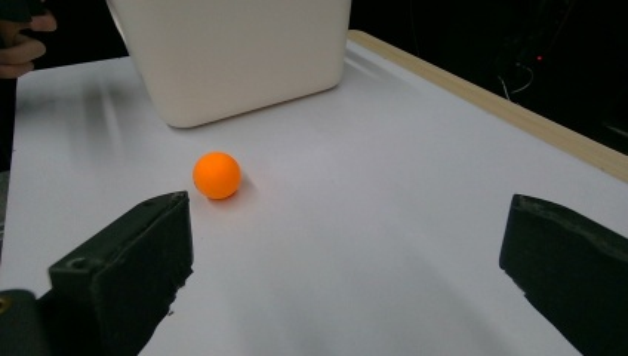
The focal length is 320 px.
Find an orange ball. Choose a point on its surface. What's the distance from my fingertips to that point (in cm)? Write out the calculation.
Where the fingertips would meet: at (338, 202), depth ≈ 11.2 cm
Orange ball: at (216, 175), depth ≈ 25.9 cm
Ahead = object depth − fingertip depth = 25.9 − 11.2 = 14.7 cm
Right of the fingertips ≈ -8.6 cm
Down from the fingertips ≈ -1.1 cm
Distance = √(ahead² + right² + down²) = √(14.7² + (-8.6)² + (-1.1)²) = 17.1 cm
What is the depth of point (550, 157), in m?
0.324
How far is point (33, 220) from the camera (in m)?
0.266
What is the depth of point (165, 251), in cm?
7.4
